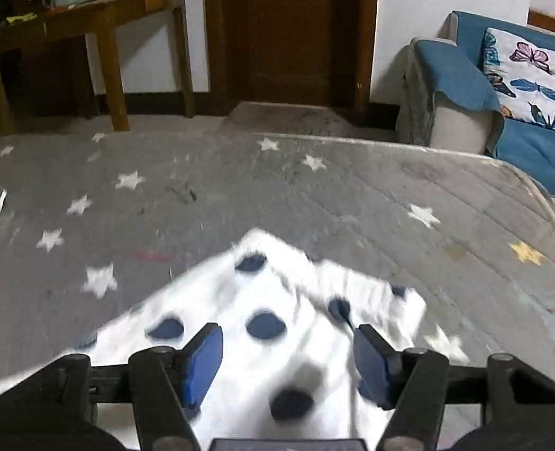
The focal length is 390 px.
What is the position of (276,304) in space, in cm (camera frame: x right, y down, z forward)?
(-0.1, 4.2, 20.7)

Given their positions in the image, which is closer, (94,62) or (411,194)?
(411,194)

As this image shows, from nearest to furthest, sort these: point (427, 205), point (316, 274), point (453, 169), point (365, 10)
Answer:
point (316, 274) < point (427, 205) < point (453, 169) < point (365, 10)

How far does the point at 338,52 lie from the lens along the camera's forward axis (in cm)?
194.3

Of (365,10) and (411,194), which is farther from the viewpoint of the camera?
(365,10)

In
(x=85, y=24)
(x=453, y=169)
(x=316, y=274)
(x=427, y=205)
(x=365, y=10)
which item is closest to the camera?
(x=316, y=274)

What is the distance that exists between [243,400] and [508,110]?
152.4 centimetres

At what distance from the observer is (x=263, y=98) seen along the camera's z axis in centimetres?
217.9

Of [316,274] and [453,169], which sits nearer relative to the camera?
[316,274]

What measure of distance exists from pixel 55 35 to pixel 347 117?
1.483m

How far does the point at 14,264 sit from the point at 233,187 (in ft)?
0.589

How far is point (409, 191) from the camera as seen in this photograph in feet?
0.972

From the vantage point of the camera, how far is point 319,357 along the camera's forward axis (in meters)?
0.182

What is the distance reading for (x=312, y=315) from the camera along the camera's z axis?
0.203 m

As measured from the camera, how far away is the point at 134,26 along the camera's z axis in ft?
5.984

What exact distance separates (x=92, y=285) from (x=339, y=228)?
165 millimetres

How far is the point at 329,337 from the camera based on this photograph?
0.190 meters

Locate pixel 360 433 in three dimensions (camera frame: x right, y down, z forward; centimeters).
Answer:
(3.5, 9.0, 14.9)

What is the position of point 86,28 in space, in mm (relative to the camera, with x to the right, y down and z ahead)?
(-688, -711, 1161)

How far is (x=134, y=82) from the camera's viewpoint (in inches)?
80.20

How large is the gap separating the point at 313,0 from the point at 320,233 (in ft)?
6.408

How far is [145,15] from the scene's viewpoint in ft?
4.595

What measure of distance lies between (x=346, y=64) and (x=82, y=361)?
2.139m
